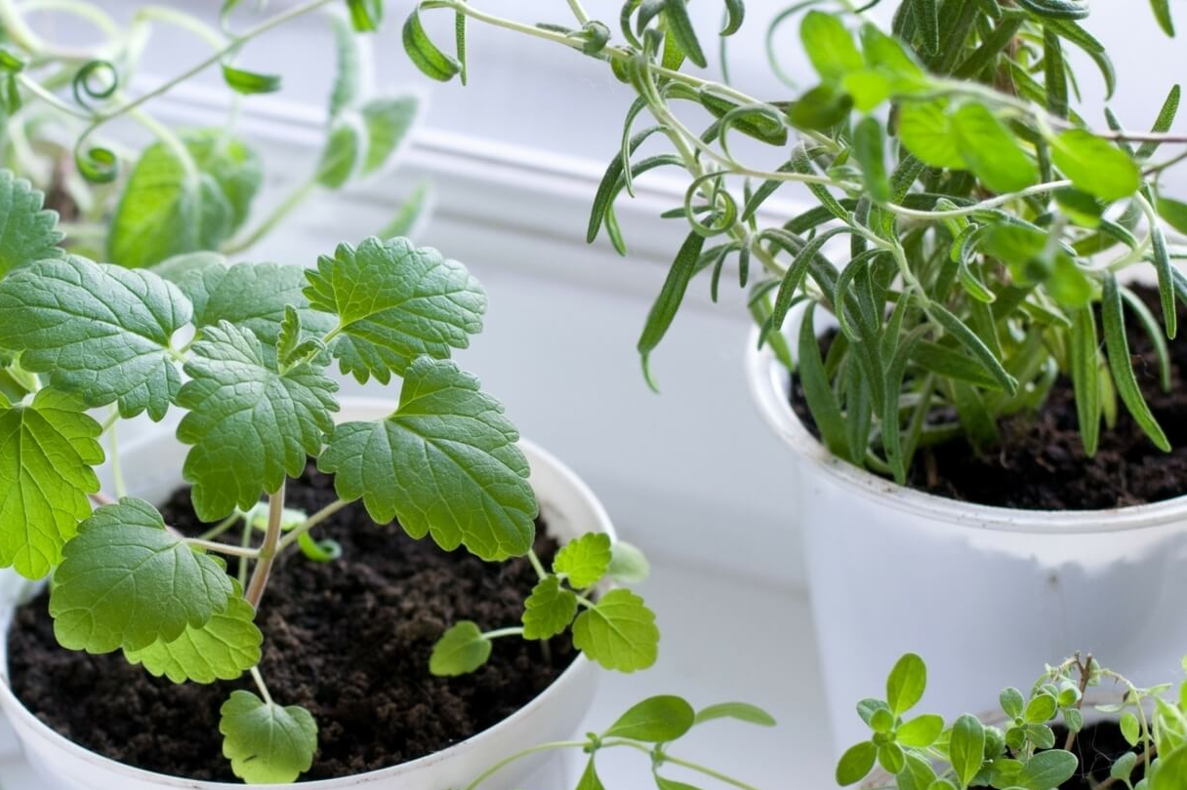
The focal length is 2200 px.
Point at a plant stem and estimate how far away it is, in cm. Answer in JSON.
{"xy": [266, 548], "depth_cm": 42.4}
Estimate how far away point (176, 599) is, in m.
0.383
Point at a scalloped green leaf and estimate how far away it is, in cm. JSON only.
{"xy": [439, 464], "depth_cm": 38.8}
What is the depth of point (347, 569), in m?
0.503
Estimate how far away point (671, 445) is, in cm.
60.9
